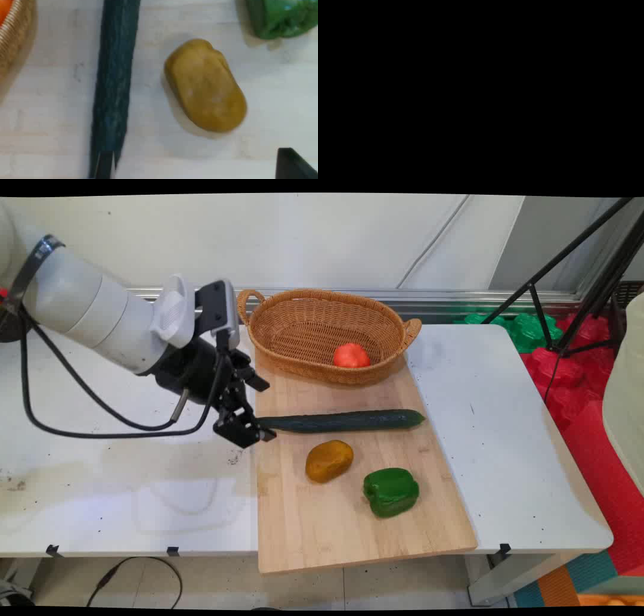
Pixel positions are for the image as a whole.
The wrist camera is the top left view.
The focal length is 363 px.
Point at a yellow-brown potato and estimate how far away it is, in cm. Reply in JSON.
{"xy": [207, 85], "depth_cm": 33.0}
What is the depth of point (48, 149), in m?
0.376
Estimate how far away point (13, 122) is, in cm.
39.1
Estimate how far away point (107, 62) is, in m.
0.356
